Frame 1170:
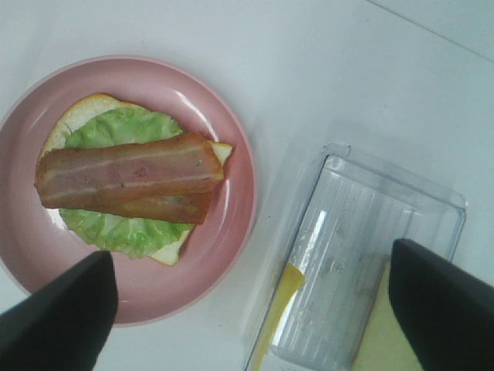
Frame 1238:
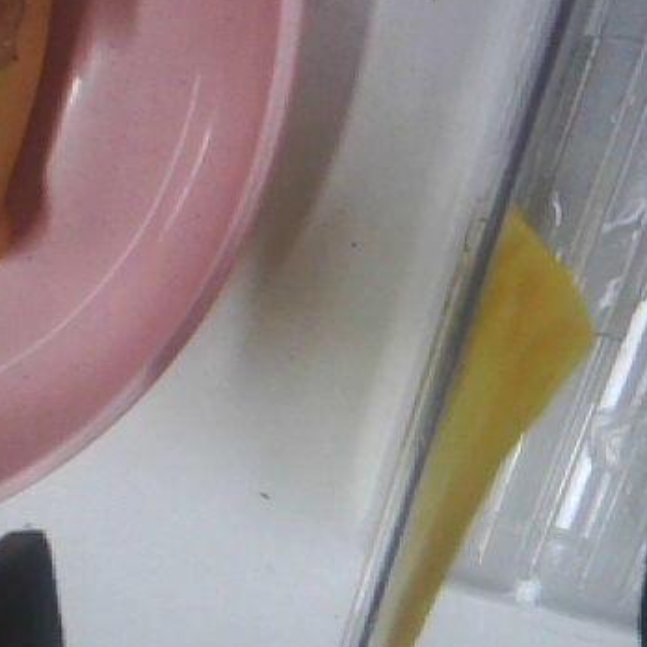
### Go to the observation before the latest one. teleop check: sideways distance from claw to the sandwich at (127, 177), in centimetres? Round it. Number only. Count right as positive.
-9

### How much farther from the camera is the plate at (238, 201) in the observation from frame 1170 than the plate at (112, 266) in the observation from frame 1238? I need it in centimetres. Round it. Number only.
16

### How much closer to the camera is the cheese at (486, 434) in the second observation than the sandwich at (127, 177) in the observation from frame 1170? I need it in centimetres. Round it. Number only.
19

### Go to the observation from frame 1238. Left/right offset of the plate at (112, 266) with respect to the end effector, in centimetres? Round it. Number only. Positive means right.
-4

